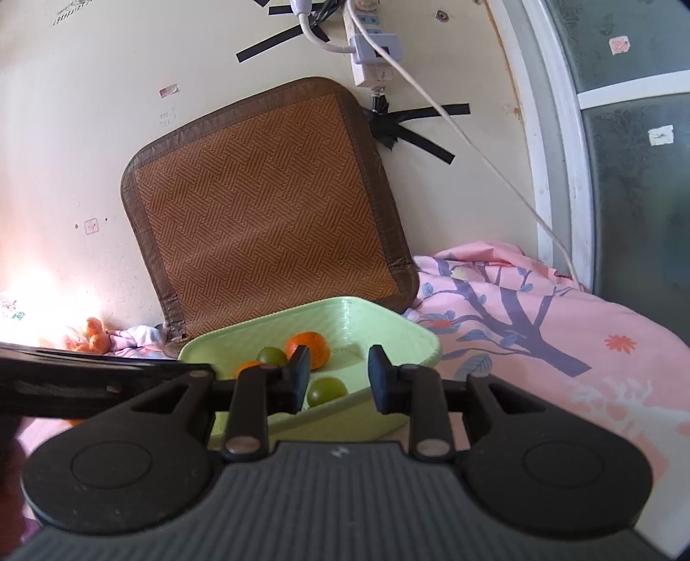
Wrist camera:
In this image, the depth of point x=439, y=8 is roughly 15 in.
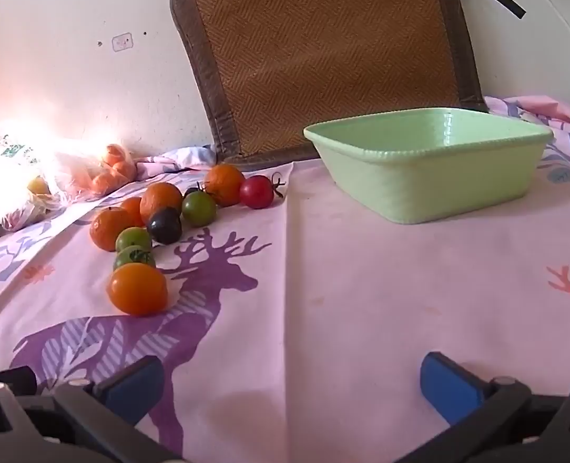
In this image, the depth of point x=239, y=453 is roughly 5 in.
